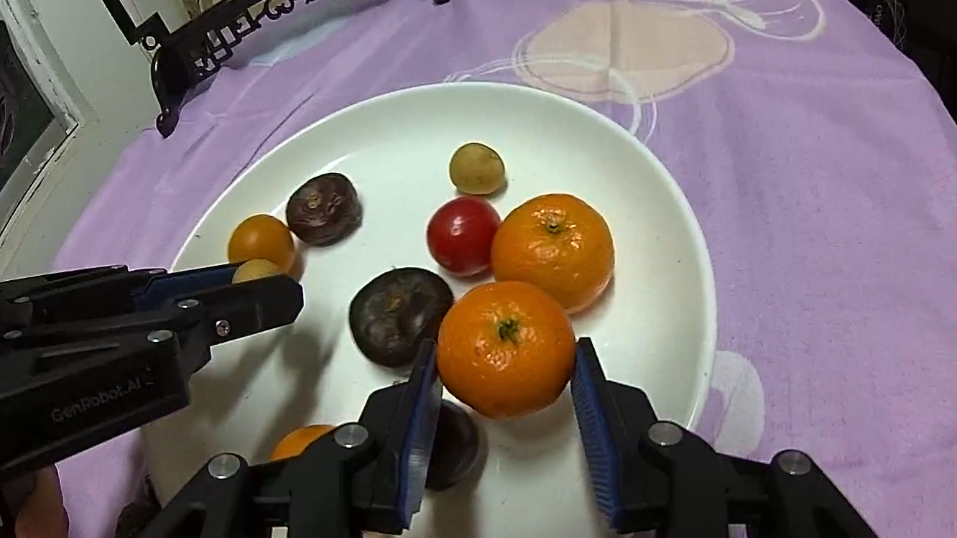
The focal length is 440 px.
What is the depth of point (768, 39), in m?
0.268
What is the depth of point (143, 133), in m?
0.444
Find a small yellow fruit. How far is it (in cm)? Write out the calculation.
Position in the image: (478, 167)
Endpoints: (449, 168), (504, 168)
Apparent span = 504 - 449 = 55 px
Physical span ≈ 2.6 cm
Depth = focal length * physical span / apparent span = 440 * 2.6 / 55 = 20.8 cm
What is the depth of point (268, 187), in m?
0.232
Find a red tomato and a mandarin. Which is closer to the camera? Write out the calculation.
Red tomato: pixel (462, 229), depth ≈ 17.1 cm
Mandarin: pixel (553, 242), depth ≈ 15.0 cm
Compare the depths: 15.0 < 17.1
Closer to the camera: mandarin
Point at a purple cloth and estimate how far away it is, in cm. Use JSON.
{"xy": [809, 174], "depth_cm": 18.7}
